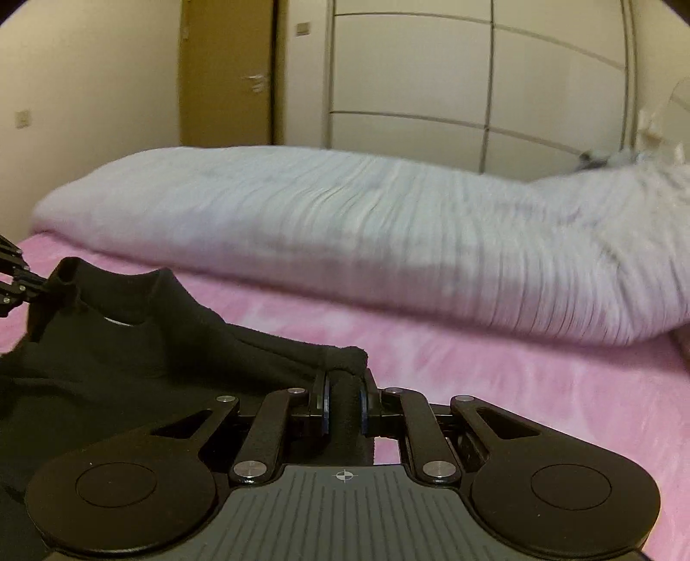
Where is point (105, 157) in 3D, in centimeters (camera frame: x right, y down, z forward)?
(-124.4, -73.2, 114.4)

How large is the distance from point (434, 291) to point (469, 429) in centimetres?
23.8

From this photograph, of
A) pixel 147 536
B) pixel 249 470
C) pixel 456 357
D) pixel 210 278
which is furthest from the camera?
pixel 210 278

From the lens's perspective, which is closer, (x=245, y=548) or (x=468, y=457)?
(x=245, y=548)

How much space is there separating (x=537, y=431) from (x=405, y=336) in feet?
0.788

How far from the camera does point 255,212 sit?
0.367 m

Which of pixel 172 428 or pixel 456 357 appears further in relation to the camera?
pixel 456 357

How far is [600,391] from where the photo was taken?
0.751 feet

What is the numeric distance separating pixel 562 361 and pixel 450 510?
29.4 cm

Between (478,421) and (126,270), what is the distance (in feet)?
1.774

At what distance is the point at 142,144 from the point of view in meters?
1.304

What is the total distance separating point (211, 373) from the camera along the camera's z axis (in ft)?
0.606

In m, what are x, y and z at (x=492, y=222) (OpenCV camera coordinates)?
(0.147, -0.082, 0.301)

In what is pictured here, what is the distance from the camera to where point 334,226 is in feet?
1.087

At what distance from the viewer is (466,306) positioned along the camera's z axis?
0.963ft

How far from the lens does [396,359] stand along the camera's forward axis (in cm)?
28.3

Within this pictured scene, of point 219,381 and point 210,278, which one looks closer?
point 219,381

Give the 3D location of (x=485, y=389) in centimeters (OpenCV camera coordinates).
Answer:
(11.4, 7.4, 24.8)

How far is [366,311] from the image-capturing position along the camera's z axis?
13.46 inches

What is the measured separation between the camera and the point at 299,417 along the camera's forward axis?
8.9cm

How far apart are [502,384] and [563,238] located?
0.536ft

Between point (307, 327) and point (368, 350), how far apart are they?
0.228ft

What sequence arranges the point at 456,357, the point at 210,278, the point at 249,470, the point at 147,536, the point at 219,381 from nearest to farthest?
the point at 147,536
the point at 249,470
the point at 219,381
the point at 456,357
the point at 210,278
